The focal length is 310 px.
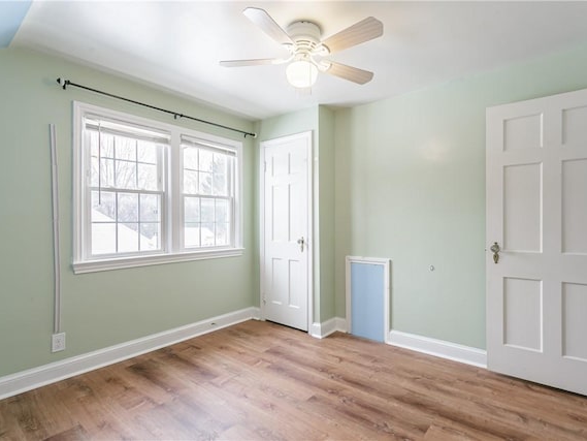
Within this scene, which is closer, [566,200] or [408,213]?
[566,200]

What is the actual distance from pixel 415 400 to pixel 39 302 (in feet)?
9.33

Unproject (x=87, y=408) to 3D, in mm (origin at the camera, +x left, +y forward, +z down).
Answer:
(1372, 2104, 1249)

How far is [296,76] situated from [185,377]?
240 centimetres

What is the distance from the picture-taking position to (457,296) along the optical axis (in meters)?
2.84

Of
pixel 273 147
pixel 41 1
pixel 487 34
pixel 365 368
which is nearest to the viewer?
pixel 41 1

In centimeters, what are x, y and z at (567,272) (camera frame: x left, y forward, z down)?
(-200, 228, 37)

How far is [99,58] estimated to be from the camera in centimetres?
248

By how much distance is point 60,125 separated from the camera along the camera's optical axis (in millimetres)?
2479

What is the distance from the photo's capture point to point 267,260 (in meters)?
3.94

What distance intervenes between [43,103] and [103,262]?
1310mm

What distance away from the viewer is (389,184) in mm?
3258

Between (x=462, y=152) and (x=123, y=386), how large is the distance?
133 inches

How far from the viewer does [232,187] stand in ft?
12.8

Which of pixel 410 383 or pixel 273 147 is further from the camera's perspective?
pixel 273 147

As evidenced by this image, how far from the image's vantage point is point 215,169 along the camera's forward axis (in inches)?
146

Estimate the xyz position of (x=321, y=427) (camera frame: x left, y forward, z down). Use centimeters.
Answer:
(-17, 192, 126)

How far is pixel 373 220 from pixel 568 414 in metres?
2.05

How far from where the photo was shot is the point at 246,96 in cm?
326

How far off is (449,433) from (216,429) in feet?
4.57

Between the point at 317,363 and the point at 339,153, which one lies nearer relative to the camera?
the point at 317,363

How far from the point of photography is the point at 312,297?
350 centimetres

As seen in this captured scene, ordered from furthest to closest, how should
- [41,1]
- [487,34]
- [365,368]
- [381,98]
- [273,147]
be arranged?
[273,147] > [381,98] > [365,368] > [487,34] > [41,1]
